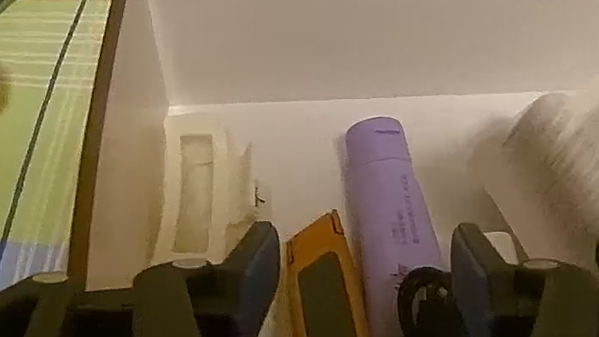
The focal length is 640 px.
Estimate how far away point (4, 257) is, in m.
0.260
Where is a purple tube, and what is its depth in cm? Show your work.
Location: (386, 207)
Endpoints: (357, 244), (433, 231)
Size in pixels = √((433 - 357)² + (244 - 231)²) = 77 px
Actual size ≈ 3.5 cm
Depth = focal length · actual size / size in pixels = 640 · 3.5 / 77 = 29.1 cm
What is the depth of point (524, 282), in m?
0.100
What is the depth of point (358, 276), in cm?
26.9
